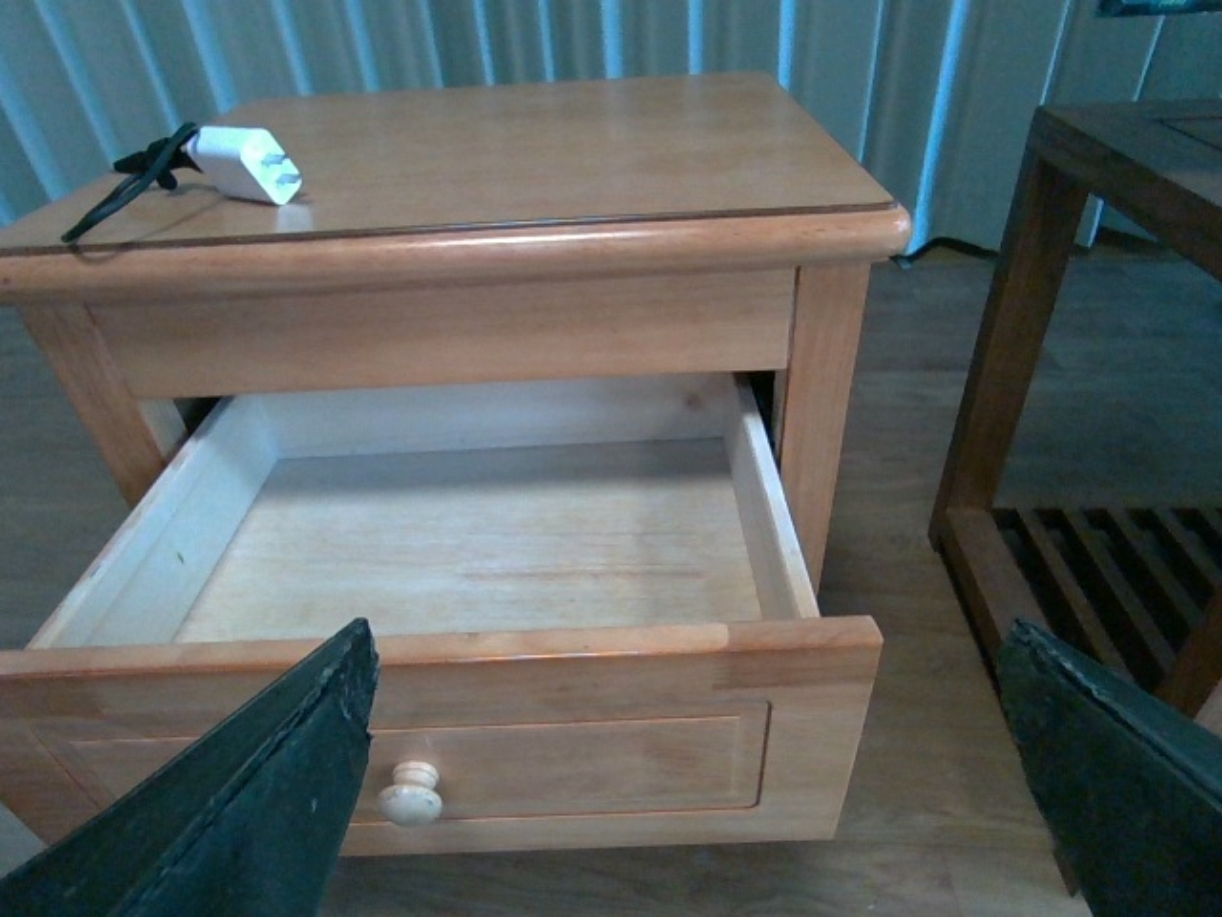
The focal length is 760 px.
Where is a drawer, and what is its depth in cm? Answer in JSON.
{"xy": [566, 554], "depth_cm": 46.8}
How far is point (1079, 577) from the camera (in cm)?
76.7
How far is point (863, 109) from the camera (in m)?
1.421
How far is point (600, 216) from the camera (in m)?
0.371
